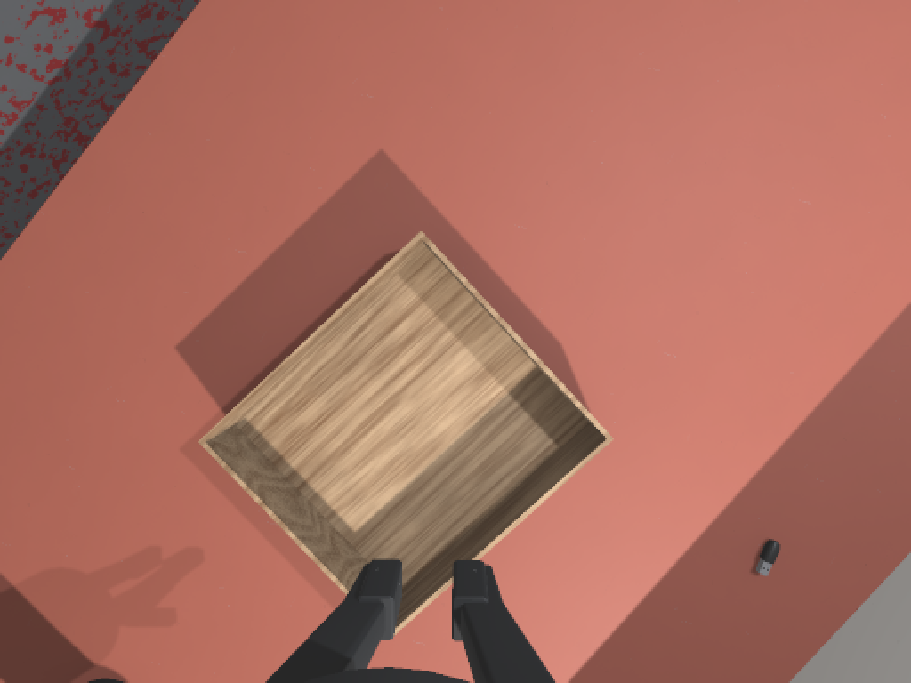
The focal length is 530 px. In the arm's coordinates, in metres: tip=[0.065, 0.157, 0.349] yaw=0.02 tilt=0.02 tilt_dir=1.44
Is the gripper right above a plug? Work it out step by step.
Plug: pixel (767, 557)
Spot straight below the gripper: (450, 398)
Offset right in the picture ≈ 0.282 m
Offset up in the picture ≈ -0.140 m
Picture right, in the arm's axes = (cos(yaw), sin(yaw)) = (cos(0.02), sin(0.02)) = (1.000, 0.020)
Picture up, in the arm's axes = (-sin(yaw), cos(yaw)) = (-0.020, 1.000)
Move = offset right × picture right + offset up × picture up = 0.282 × (1.000, 0.020) + (-0.140) × (-0.020, 1.000) = (0.285, -0.134) m
Goal = tip + move = (0.065, 0.157) + (0.285, -0.134) = (0.350, 0.023) m
Length of the move = √(0.285² + (-0.134)²) = 0.315 m
Lined up (within 0.02 m)? 0.315 ≥ 0.02, so no
